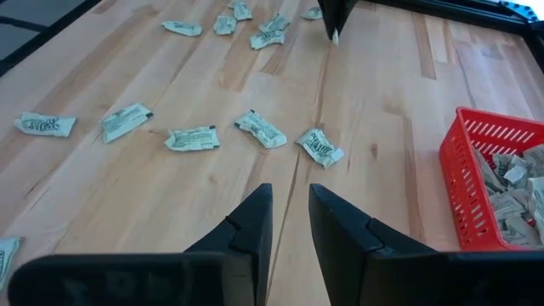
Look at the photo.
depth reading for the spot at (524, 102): 40 cm
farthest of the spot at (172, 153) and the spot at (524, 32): The spot at (524, 32)
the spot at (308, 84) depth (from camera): 37 cm
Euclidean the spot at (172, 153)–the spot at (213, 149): 4 cm
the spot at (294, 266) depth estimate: 23 cm
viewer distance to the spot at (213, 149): 30 cm
